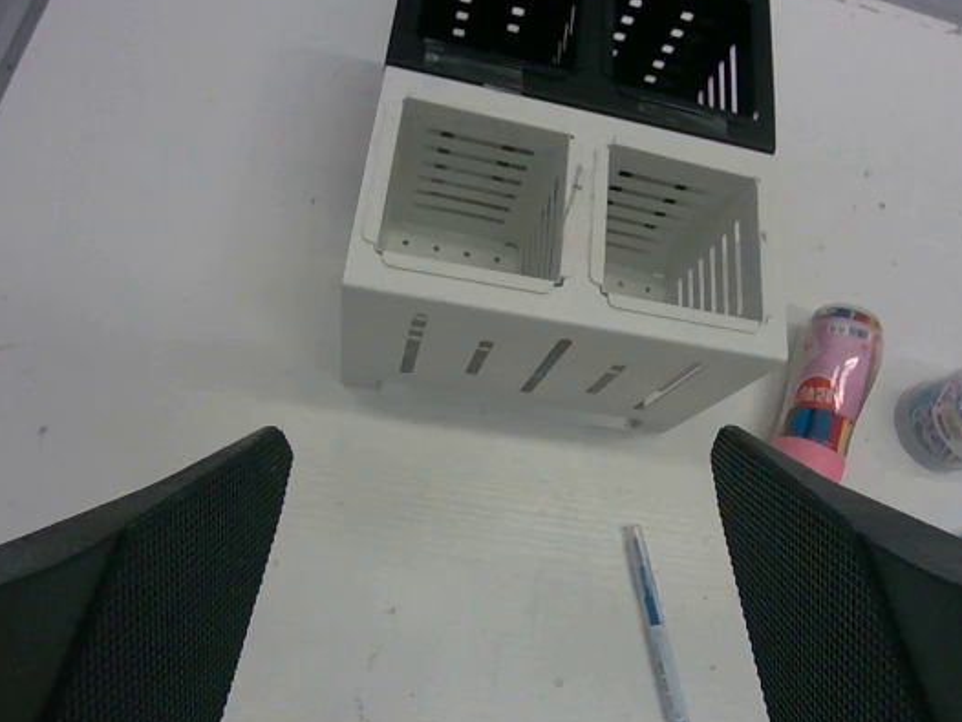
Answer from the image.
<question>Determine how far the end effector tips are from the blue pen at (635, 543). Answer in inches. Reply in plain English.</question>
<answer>From the fingertips, the distance to the blue pen at (635, 543) comes to 10.5 in.</answer>
